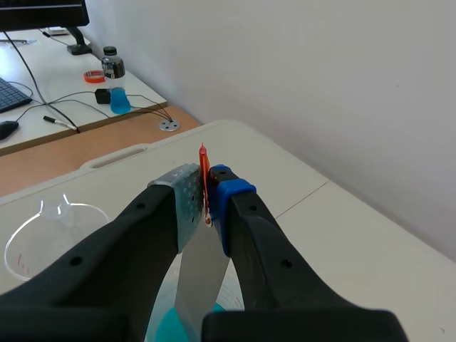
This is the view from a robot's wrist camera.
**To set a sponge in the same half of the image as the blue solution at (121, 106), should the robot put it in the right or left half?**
Left.

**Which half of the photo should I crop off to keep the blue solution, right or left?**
Right.

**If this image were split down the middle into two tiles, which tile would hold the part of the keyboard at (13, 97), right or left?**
Left.

